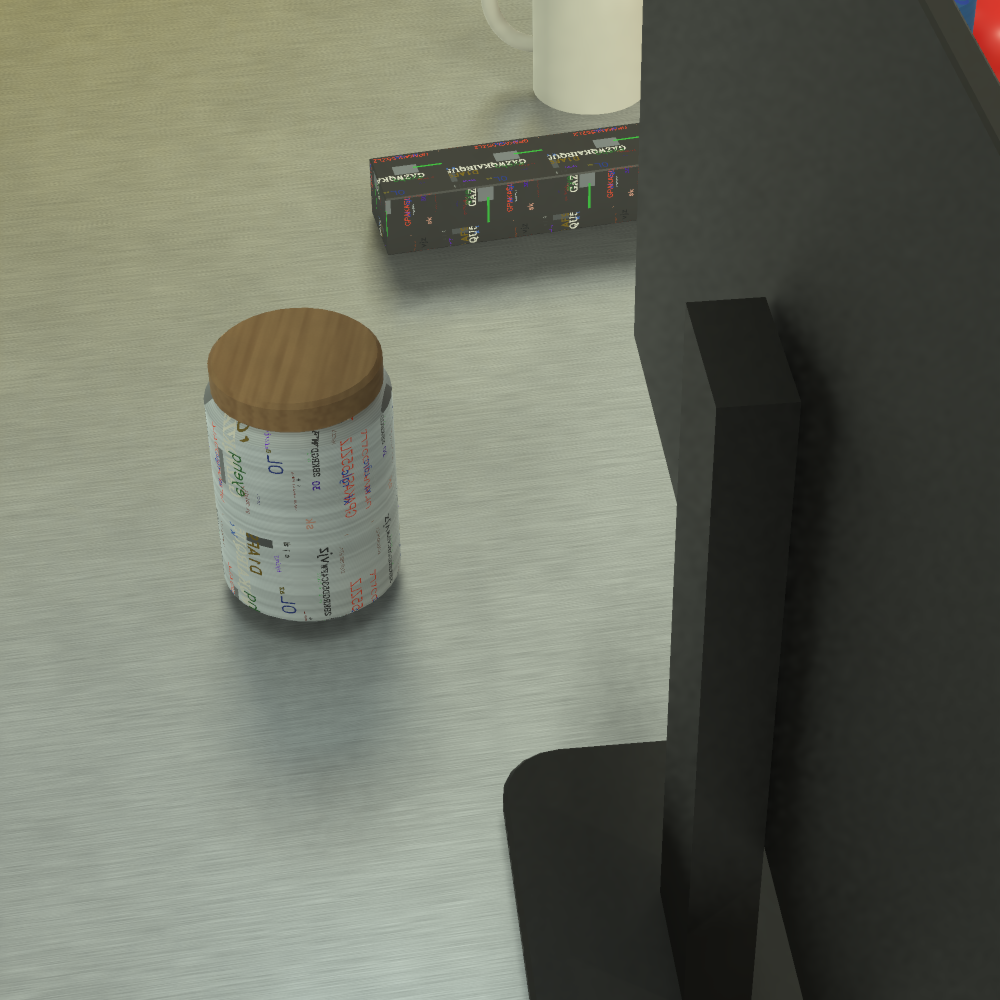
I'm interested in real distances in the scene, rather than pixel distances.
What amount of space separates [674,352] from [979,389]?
1.423ft

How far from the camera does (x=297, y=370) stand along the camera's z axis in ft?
3.168

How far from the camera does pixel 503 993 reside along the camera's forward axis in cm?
86.1

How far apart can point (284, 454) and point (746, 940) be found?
28.2 cm

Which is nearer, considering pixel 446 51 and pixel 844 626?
pixel 844 626

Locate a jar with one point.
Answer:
(303, 463)

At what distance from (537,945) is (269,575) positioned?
222mm

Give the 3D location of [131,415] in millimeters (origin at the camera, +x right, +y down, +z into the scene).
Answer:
(-181, -42, 1144)

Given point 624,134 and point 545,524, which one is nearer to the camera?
point 545,524

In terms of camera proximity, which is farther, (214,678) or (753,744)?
(214,678)

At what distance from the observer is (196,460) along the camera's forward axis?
1115 mm

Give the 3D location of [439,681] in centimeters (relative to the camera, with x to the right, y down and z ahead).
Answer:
(-2.6, 7.8, 99.3)

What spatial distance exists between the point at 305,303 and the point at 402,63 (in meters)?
0.264

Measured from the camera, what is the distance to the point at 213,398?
972mm

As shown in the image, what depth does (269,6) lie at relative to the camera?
4.866 feet

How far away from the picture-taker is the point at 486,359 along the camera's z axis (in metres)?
1.177

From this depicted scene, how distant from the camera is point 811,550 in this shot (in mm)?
684

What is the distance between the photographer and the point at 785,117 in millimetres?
675
